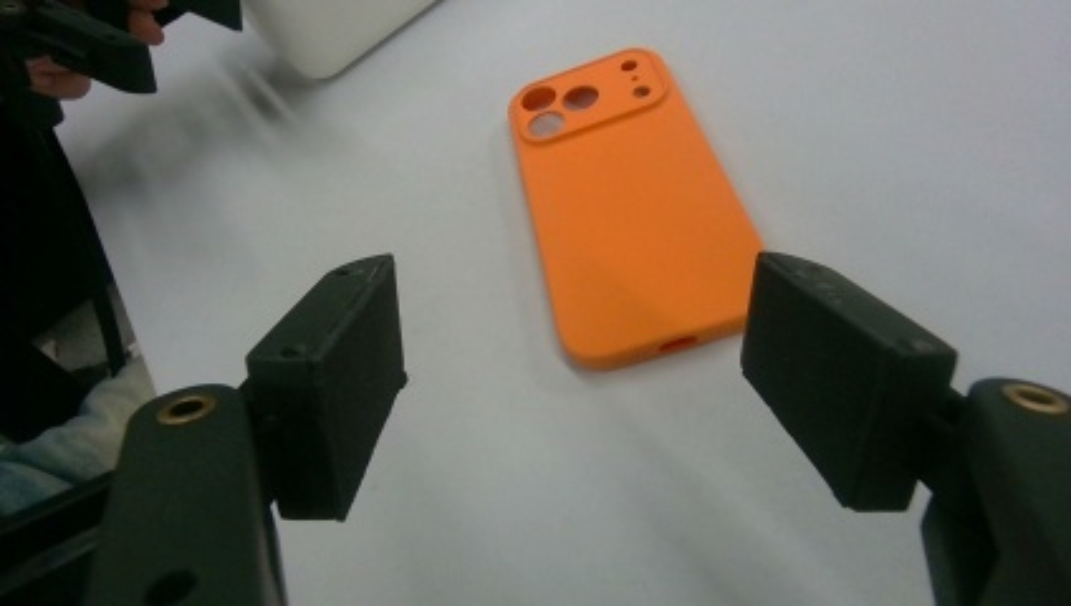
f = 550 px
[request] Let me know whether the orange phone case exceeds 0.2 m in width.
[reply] No.
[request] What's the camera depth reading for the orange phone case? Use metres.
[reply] 0.193
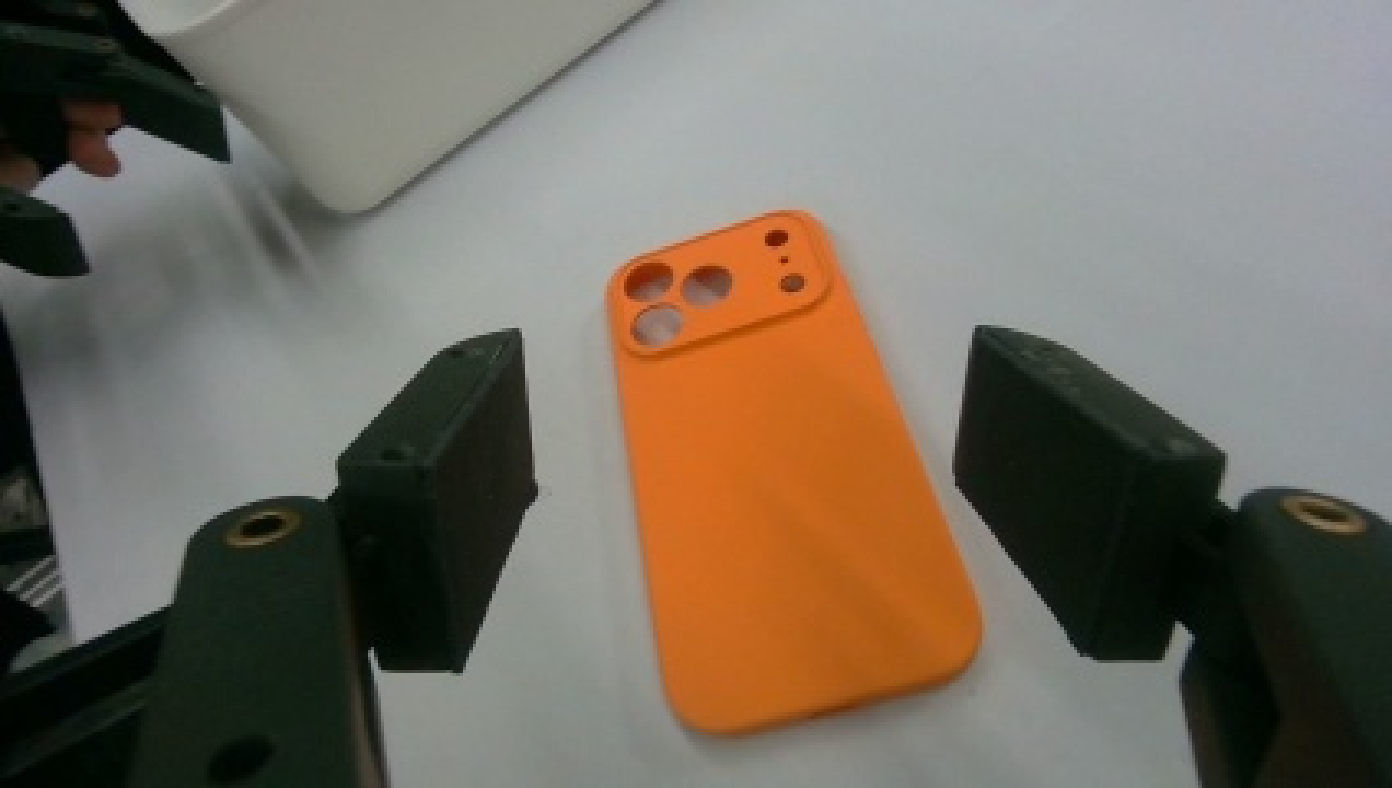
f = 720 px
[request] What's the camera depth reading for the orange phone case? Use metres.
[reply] 0.165
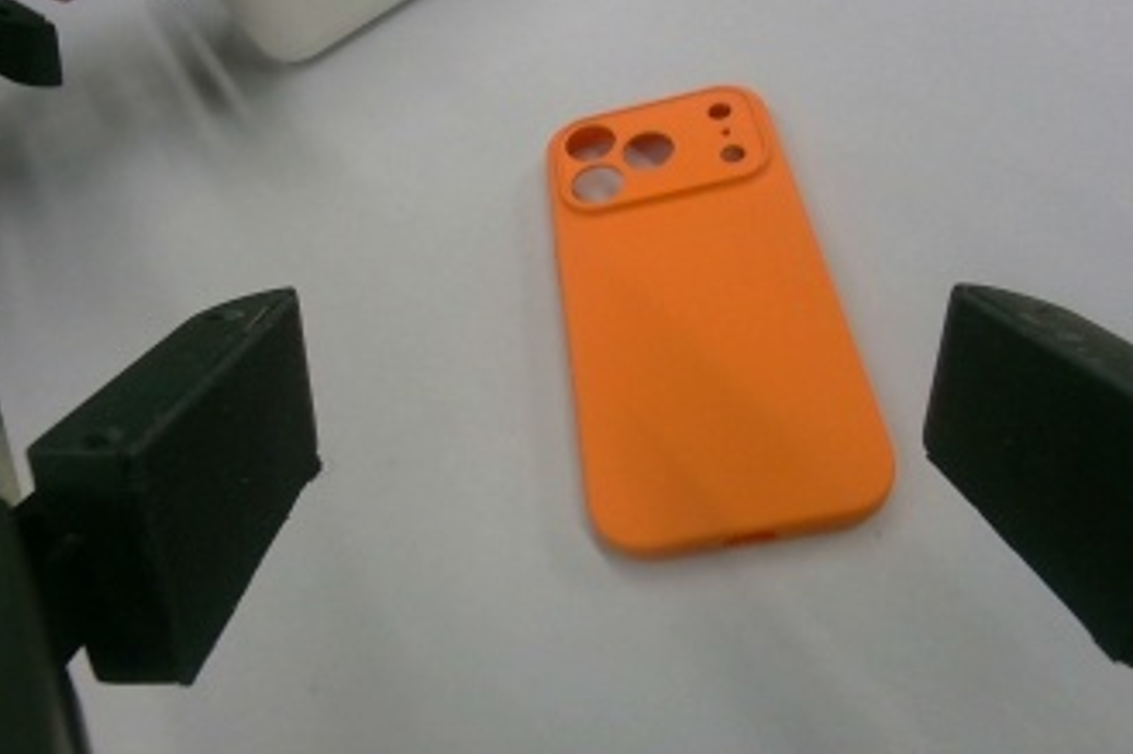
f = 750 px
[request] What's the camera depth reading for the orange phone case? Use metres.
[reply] 0.182
